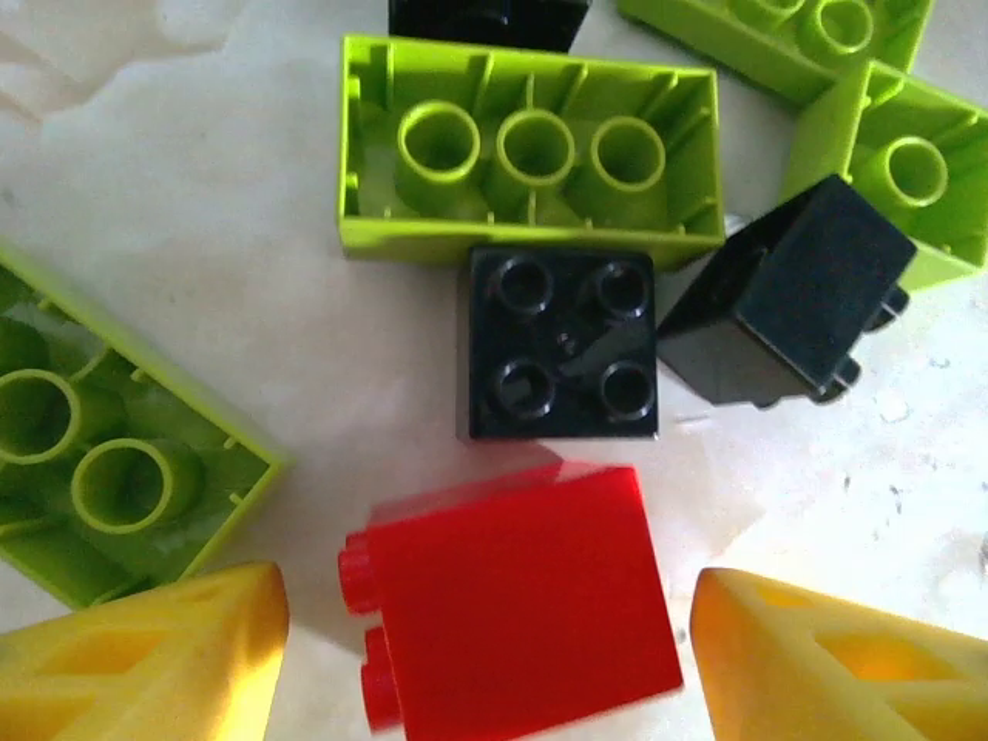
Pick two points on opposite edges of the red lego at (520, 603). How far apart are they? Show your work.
Physical span ~ 4.3 cm
Edge pixels: (366, 640), (657, 572)
Span in the image = sqrt((657 - 366)**2 + (640 - 572)**2) = 299 px
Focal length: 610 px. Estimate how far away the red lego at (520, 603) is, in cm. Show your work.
Depth = focal length * physical span / span in the image = 610 * 4.3 / 299 = 8.8 cm
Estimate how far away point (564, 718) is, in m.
0.08
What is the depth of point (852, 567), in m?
0.12
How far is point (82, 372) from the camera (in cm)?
9.3
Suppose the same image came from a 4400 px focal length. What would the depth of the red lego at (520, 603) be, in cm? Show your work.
Depth = focal length * physical span / span in the image = 4400 * 4.3 / 299 = 63.3 cm
